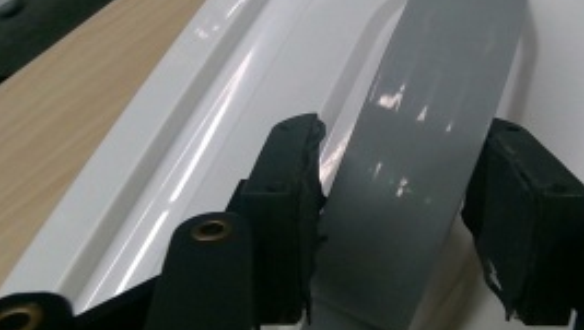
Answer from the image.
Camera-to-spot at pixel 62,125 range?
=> Maybe 340 millimetres.
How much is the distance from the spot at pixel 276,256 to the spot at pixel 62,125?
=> I'd say 306 millimetres.
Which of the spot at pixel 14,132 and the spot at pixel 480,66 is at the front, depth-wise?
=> The spot at pixel 480,66.
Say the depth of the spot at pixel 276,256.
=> 77 millimetres.
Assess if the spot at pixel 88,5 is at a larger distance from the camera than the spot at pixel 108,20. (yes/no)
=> Yes.
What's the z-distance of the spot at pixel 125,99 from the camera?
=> It's about 339 millimetres away.
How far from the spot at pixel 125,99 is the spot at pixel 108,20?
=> About 88 millimetres.
